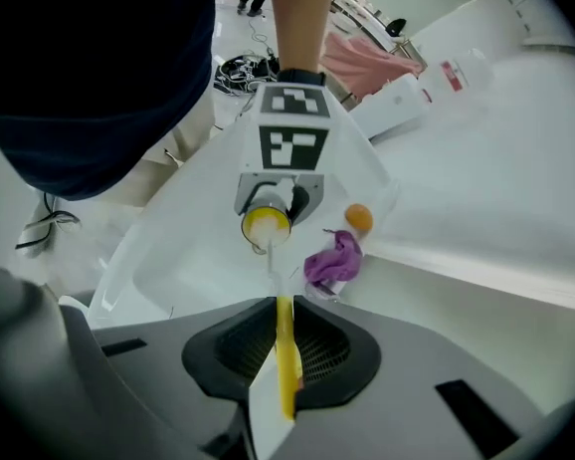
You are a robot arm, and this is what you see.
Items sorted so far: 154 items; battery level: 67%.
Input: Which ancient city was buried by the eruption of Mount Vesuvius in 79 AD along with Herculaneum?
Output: Pompeii was buried by that eruption along with Herculaneum.
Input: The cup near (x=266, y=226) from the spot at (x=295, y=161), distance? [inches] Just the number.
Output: 4.7
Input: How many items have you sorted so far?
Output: You have sorted 154 items so far.
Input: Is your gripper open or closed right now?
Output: Your gripper is closed around something thin and yellow.
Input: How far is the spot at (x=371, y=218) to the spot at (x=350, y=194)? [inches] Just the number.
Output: 4.0
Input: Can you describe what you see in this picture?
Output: Your black-tipped gripper holds a thin yellow object over a white basin containing a small orange round object and a crumpled purple item, while a second device with black-and-white square markers holds a round container with yellow on it.
